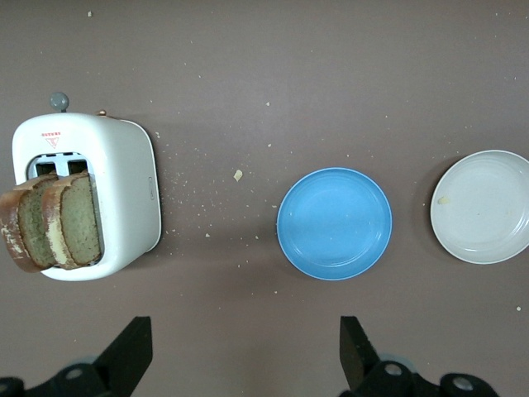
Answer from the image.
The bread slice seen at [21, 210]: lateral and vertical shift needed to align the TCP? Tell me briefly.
Approximately 0.260 metres left and 0.037 metres up.
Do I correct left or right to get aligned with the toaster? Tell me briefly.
Easy: left.
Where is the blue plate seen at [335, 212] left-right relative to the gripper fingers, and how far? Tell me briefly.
0.131 metres right, roughly.
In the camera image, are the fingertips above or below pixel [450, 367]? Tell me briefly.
The fingertips appear above pixel [450, 367] in the camera image.
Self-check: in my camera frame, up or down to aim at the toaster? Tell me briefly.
The gripper should go up.
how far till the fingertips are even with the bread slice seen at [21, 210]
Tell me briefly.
0.187 metres or so.
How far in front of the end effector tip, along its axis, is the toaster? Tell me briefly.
The toaster: 0.249 metres.
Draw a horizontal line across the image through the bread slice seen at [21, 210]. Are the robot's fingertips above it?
No.
